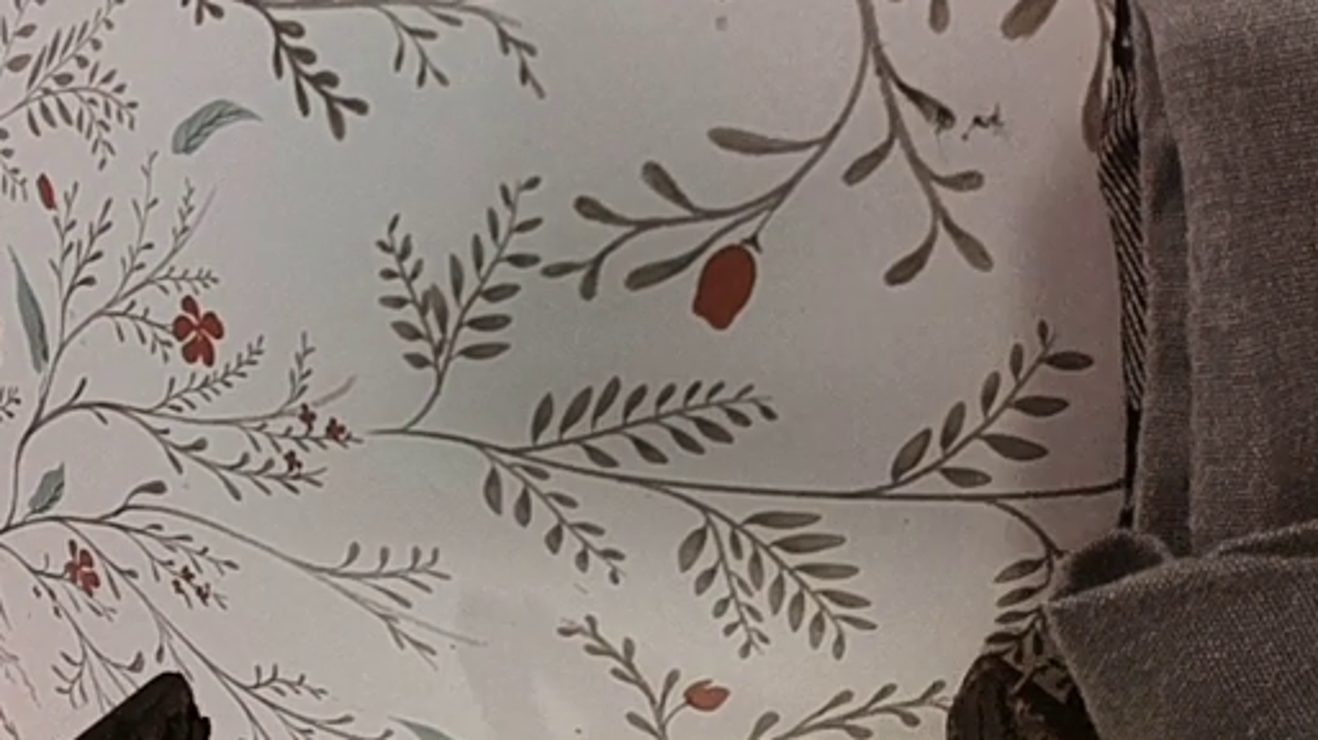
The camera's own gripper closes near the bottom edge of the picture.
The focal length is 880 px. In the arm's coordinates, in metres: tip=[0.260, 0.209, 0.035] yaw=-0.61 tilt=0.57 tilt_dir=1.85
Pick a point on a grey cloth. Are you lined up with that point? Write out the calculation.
Grey cloth: pixel (1267, 173)
Spot straight below the gripper: (667, 624)
Error right in the image ~ 0.069 m
Error up in the image ~ 0.063 m
Image right, in the arm's axes = (cos(yaw), sin(yaw)) = (cos(-0.61), sin(-0.61)) = (0.820, -0.573)
Image up, in the arm's axes = (-sin(yaw), cos(yaw)) = (0.573, 0.820)
Move = error right * image right + error up * image up = 0.069 * (0.820, -0.573) + 0.063 * (0.573, 0.820) = (0.093, 0.012) m
Goal = tip + move = (0.260, 0.209) + (0.093, 0.012) = (0.353, 0.221) m
Distance to move = sqrt(0.093**2 + 0.012**2) = 0.094 m
Lined up (within 0.02 m)? 0.094 >= 0.02, so no
